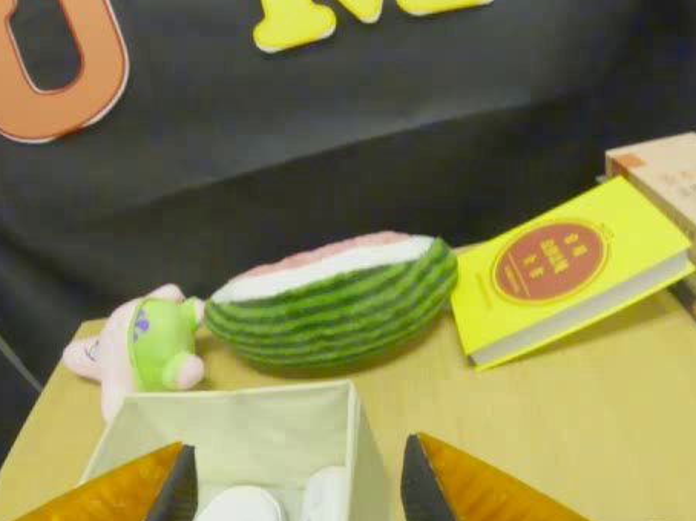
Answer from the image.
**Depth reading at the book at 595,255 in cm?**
47.9 cm.

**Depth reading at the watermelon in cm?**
51.3 cm.

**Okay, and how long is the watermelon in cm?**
28.2 cm.

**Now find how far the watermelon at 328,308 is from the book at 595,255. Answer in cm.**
29.8 cm.

